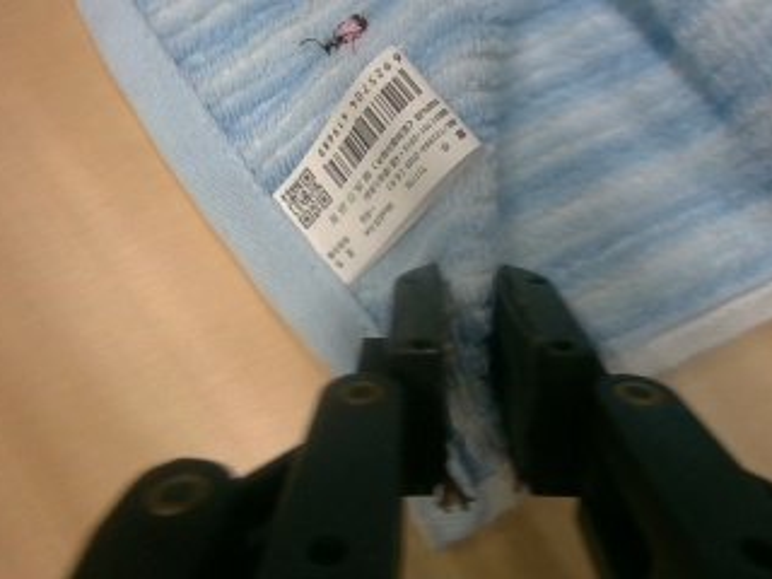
> Suppose the arm on whichever side of the frame is closer handles the towel seen at (657, 133). Is that the left-side arm? Format: JSON
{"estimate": "no"}
> A puck slides from the towel seen at (657, 133) horizontally toward the left border of the image. Will it go over the image's central vertical line? Format: JSON
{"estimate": "yes"}
